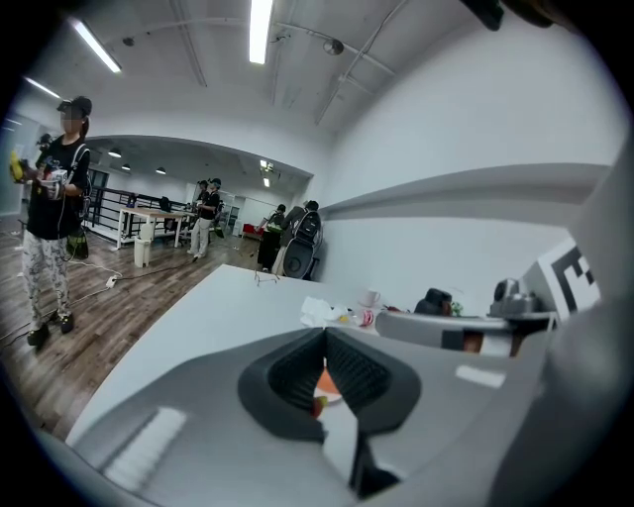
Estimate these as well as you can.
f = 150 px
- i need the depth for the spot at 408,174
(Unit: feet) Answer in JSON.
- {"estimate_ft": 2.4}
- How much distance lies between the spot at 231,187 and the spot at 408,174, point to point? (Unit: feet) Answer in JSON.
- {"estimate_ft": 14.9}
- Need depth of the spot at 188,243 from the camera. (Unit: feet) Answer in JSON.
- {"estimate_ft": 9.5}
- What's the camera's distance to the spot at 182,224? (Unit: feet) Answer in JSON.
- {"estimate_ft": 9.1}
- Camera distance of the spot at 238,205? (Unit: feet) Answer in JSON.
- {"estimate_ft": 13.0}
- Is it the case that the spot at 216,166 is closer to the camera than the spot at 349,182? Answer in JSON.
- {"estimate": false}
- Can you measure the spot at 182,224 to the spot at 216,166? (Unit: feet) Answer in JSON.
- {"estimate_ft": 6.5}
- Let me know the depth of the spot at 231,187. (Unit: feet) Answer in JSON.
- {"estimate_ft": 12.3}
